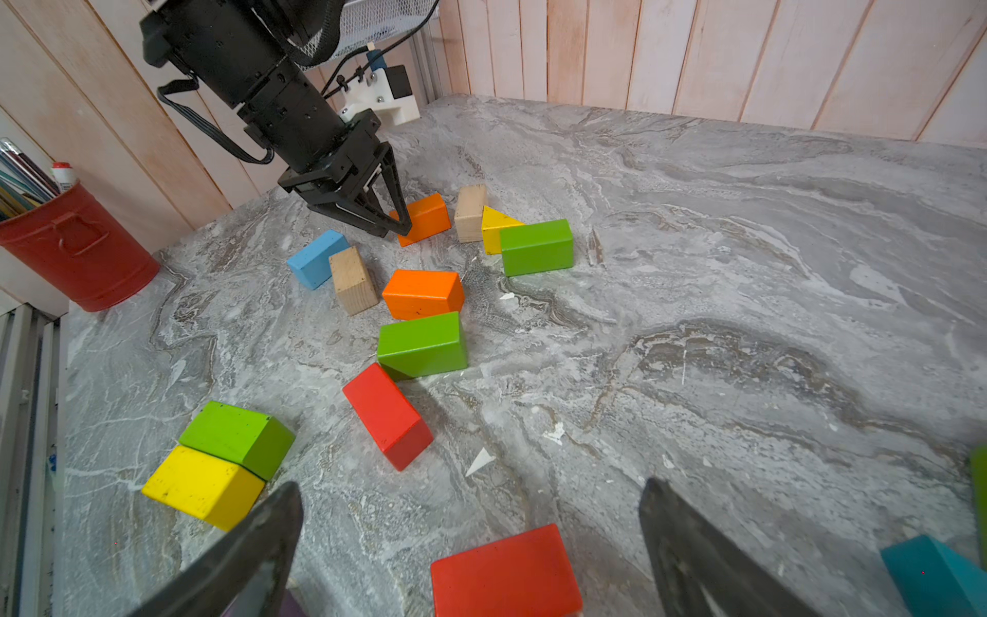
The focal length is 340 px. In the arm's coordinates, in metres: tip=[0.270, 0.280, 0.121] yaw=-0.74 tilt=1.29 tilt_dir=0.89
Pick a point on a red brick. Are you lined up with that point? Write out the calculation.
Red brick: pixel (505, 572)
Spot straight below the gripper: (511, 572)
Error right in the picture ≈ -0.002 m
Error up in the picture ≈ 0.001 m
Picture right, in the arm's axes = (cos(yaw), sin(yaw)) = (cos(-0.74), sin(-0.74)) = (0.738, -0.674)
Picture up, in the arm's axes = (-sin(yaw), cos(yaw)) = (0.674, 0.738)
Move = error right × picture right + error up × picture up = -0.002 × (0.738, -0.674) + 0.001 × (0.674, 0.738) = (-0.001, 0.002) m
Target = tip + move = (0.270, 0.280) + (-0.001, 0.002) = (0.269, 0.282) m
Length of the move = √((-0.001)² + 0.002²) = 0.002 m
Lined up (within 0.02 m)? 0.002 < 0.02, so yes
